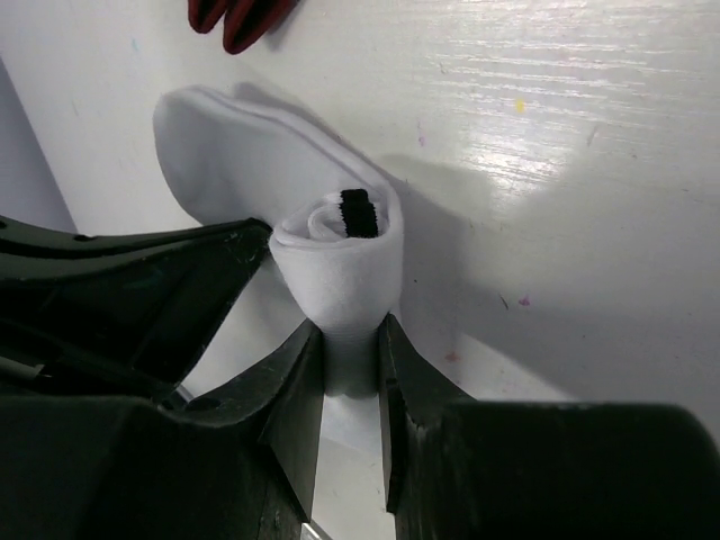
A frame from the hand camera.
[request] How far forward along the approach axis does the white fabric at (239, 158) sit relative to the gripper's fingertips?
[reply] 2.7 inches
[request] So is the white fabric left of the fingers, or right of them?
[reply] left
